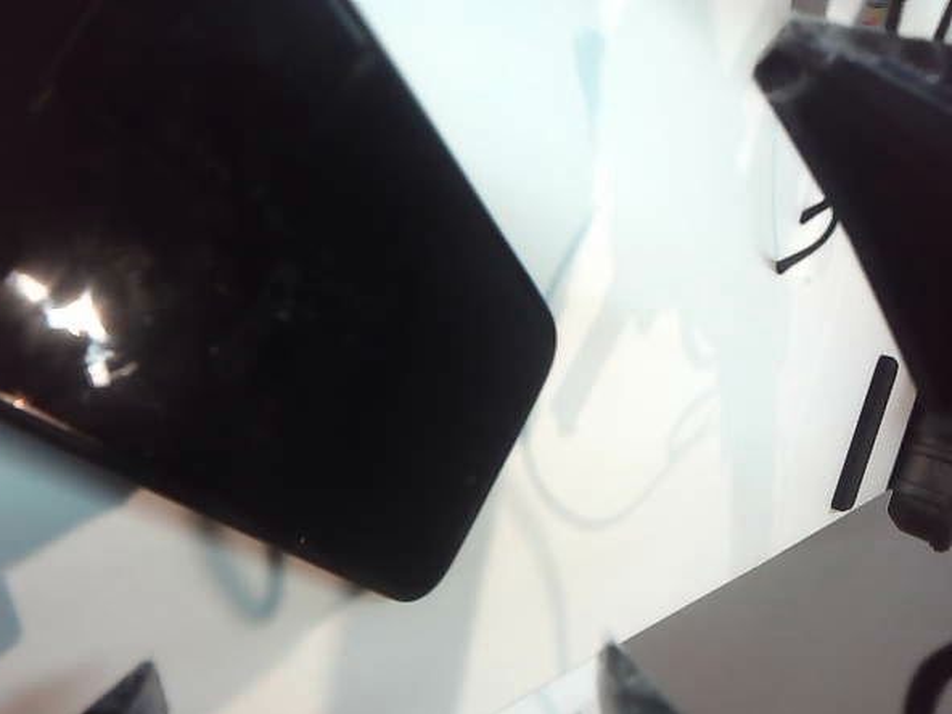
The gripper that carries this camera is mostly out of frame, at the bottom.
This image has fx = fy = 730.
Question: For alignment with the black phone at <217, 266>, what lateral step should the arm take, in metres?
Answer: Left 0.025m.

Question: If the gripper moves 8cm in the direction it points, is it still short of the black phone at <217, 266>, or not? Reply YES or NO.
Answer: NO.

